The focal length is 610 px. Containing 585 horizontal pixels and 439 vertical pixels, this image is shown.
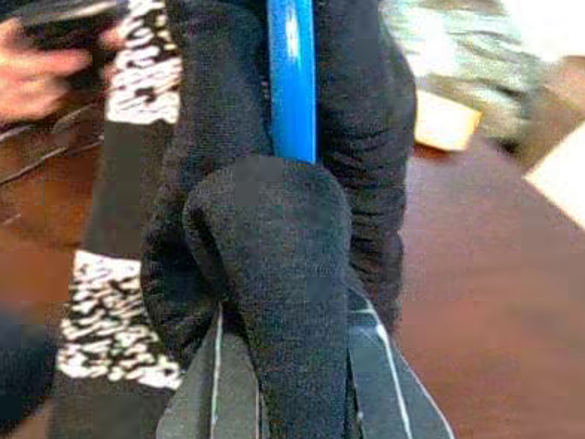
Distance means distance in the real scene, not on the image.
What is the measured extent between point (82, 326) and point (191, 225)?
5.1 centimetres

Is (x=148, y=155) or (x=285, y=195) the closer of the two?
(x=285, y=195)

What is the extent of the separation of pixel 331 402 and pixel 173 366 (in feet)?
0.186

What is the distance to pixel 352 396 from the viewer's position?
7.7 centimetres

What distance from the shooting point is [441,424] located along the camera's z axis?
75mm

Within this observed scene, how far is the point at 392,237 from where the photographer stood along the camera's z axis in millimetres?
150

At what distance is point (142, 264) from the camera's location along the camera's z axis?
0.117 metres

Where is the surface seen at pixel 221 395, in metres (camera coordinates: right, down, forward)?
(-0.009, 0.022, 0.073)

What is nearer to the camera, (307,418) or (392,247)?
(307,418)

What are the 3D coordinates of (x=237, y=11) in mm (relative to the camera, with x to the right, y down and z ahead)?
(-11, -39, 114)

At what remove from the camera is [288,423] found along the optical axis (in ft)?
0.233

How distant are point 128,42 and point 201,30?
0.035 m

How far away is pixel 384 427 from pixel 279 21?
0.067 m

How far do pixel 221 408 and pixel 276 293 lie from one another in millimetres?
16

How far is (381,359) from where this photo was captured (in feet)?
0.268

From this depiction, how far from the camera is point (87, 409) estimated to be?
0.130m

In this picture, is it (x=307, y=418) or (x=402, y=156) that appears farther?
(x=402, y=156)

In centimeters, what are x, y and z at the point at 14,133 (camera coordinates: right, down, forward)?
(-22.8, -7.1, 47.5)

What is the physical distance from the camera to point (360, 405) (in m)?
0.074

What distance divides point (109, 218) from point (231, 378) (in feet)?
0.219

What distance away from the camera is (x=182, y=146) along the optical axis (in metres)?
0.110
